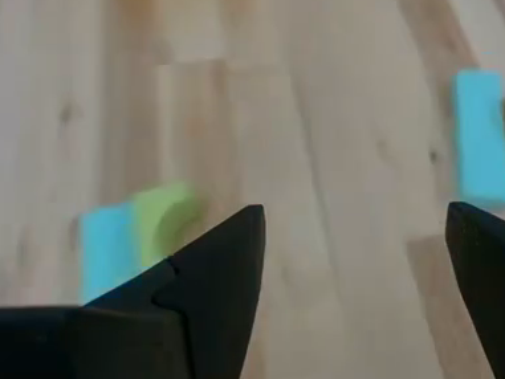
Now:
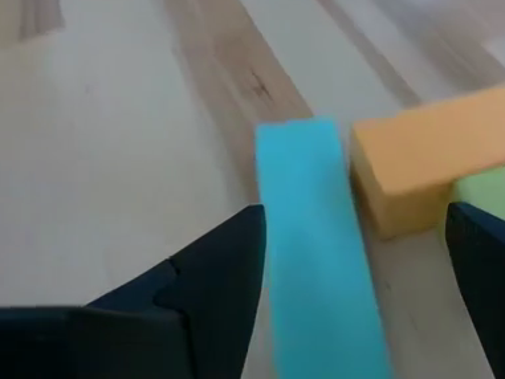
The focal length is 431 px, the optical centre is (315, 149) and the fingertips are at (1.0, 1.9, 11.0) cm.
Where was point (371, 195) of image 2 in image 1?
out of view
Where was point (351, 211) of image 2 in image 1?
[503, 129]
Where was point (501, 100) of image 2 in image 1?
out of view
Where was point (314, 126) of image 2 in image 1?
[488, 78]
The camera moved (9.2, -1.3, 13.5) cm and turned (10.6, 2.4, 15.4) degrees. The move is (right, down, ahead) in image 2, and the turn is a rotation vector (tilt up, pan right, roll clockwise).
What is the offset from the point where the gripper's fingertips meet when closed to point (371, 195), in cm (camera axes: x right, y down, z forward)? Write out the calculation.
Same point in image 1: out of view, so can't triangulate
Estimated depth ≈ 13.2 cm
Right of the camera = (x - centre x) * depth / focal length = (371 - 315) * 13.2 / 431 = 1.7 cm
Down from the camera = (y - centre y) * depth / focal length = (195 - 149) * 13.2 / 431 = 1.4 cm
Offset = (right, down, depth) - fingertips = (1.7, 1.4, 13.2) - (1.0, 1.9, 11.0) = (0.7, -0.5, 2.2) cm
Between the fingers? no
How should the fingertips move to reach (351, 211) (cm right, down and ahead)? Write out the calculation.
Same point in image 1: (503, 129)
Lens distortion: small
Without the rotation = (503, 129) rotated by (-10.6, -2.4, -15.4) degrees = (480, 162)
Parallax in x = 480 - 351 = 129 px
Pixels from centre = 480 - 315 = 165 px
Depth = (focal length * move right - pixels from centre * move ahead) / parallax = (431 * 9.2 - 165 * 13.5) / 129 = (3965.2 - 2227.5) / 129 = 1737.7 / 129 = 13.5 cm
Right of the camera = (x - centre x) * depth / focal length = (351 - 315) * 13.5 / 431 = 1.1 cm
Down from the camera = (y - centre y) * depth / focal length = (211 - 149) * 13.5 / 431 = 1.9 cm
Offset = (right, down, depth) - fingertips = (1.1, 1.9, 13.5) - (1.0, 1.9, 11.0) = (0.1, 0.0, 2.5) cm
Between the fingers? no
